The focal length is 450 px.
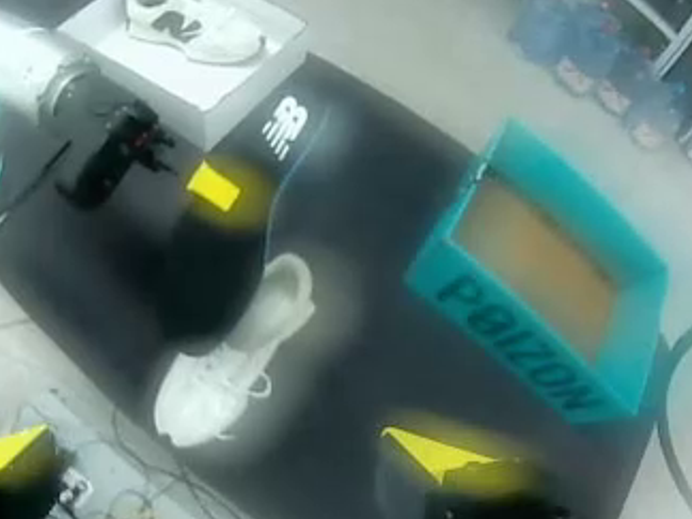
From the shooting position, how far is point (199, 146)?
0.695 metres

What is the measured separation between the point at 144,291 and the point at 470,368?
0.506 metres

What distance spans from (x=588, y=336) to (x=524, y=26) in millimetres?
2056

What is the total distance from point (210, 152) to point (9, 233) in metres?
0.362

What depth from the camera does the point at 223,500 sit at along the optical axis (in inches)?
44.97

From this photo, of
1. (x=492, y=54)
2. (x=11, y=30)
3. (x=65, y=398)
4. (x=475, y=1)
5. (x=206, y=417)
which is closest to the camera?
(x=11, y=30)

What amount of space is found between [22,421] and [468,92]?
221.1cm

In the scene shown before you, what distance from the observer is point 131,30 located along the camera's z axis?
75.0 cm

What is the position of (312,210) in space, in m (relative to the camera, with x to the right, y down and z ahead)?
(-0.051, -0.077, 0.703)

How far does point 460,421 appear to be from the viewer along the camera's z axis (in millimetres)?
638

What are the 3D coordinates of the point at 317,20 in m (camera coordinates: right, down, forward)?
(-0.078, -1.150, 1.970)

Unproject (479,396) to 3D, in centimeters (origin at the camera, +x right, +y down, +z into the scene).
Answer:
(21.6, 20.4, 65.8)

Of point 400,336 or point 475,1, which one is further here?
point 475,1

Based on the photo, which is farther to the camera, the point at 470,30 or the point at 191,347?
the point at 470,30

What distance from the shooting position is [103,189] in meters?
0.358

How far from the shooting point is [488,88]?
204.4cm

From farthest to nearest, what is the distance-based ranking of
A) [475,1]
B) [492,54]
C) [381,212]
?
[475,1], [492,54], [381,212]

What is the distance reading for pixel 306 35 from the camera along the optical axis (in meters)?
0.745

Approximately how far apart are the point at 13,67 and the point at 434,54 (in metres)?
2.068

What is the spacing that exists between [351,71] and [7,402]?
1872 mm

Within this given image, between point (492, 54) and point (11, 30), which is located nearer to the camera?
point (11, 30)

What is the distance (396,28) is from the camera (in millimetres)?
2065

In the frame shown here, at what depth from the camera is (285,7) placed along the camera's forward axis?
1.970m
